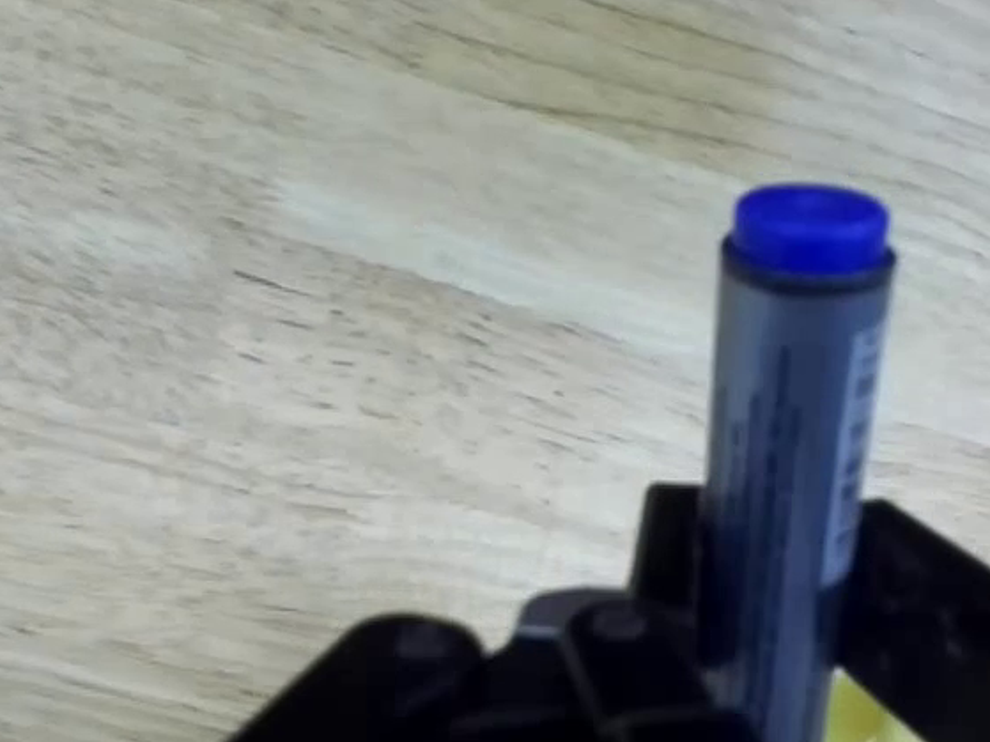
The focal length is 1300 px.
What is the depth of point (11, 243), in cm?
30.0
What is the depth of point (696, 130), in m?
0.336
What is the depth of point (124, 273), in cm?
30.3
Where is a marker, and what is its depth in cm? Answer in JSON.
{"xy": [808, 259], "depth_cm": 13.4}
